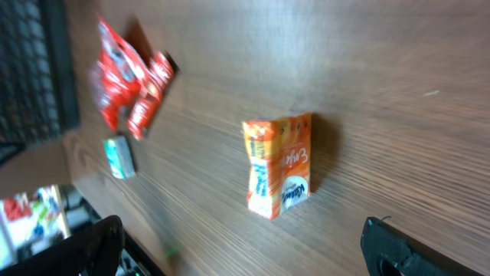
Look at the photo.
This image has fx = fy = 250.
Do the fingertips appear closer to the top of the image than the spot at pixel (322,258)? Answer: Yes.
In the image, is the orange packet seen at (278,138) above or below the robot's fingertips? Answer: In the image, the orange packet seen at (278,138) is above the robot's fingertips.
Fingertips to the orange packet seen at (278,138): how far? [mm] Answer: I'd put it at 85 mm.
